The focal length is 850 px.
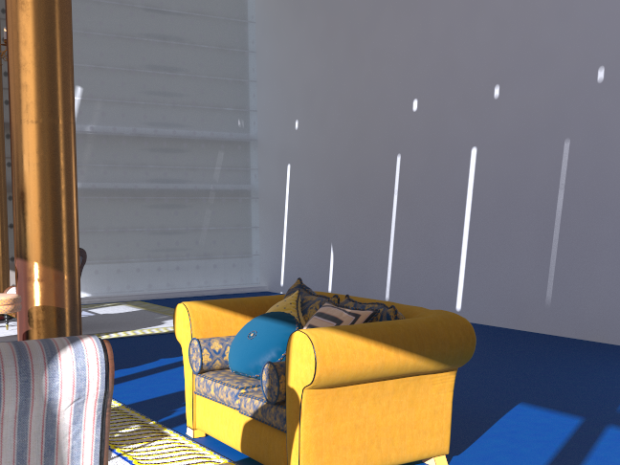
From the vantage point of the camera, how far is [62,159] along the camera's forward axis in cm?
714

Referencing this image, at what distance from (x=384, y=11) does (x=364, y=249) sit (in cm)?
331

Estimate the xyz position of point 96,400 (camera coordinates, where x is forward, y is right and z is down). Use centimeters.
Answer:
(284, -69, 55)

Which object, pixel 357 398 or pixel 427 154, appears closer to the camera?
pixel 357 398

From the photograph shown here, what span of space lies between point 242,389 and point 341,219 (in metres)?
8.15

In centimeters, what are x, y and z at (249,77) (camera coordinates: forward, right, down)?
(1486, -102, -266)

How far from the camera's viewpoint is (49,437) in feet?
9.20

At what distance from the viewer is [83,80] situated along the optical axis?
13.4 m

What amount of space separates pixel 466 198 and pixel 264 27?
5.92 m

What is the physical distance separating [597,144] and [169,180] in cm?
766

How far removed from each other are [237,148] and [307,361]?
1107 centimetres

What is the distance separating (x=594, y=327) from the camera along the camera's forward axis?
28.3ft

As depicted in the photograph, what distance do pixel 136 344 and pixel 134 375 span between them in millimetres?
1731

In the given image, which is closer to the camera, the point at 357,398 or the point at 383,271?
the point at 357,398

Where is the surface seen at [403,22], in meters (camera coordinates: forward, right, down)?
(11.34, 1.24, -2.79)

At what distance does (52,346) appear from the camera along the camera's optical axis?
2.78m

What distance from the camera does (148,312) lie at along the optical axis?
11.9m

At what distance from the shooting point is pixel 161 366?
7.77 m

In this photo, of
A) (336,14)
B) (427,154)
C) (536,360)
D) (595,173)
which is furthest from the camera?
(336,14)

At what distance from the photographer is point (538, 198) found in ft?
30.5

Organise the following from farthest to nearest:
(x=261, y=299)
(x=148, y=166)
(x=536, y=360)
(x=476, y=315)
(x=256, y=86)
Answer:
(x=256, y=86) > (x=148, y=166) > (x=476, y=315) > (x=536, y=360) > (x=261, y=299)

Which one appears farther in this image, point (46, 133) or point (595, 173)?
point (595, 173)

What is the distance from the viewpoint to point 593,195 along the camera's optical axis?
8604 mm
